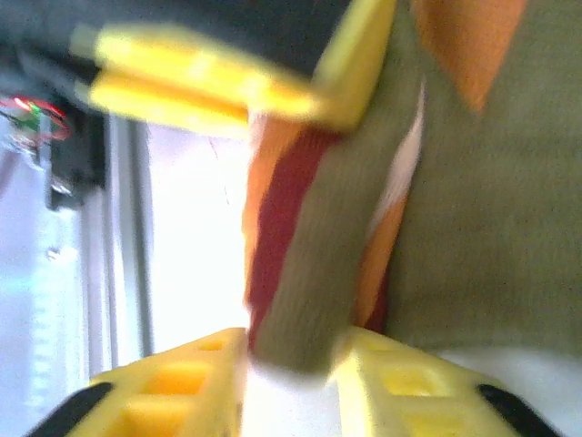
(1) Tell me how far into the scene the surface at (526, 167) sits, measured from the camera.
Solution: Approximately 3.1 in.
(2) Does the camera see the surface at (205, 295) from a shorter distance than the surface at (537, 340)?
Solution: No.
(3) How far apart, point to point, are the surface at (526, 167) and the surface at (429, 187)?
Solution: ~0.8 in
(4) From the camera, how far is the surface at (429, 187)?
Solution: Around 3.6 in.
(5) is the surface at (554, 238) further away than 6 in from cam
Solution: No.
(6) How far does the camera sit from the surface at (164, 336)?
Solution: Estimated at 6.4 in.
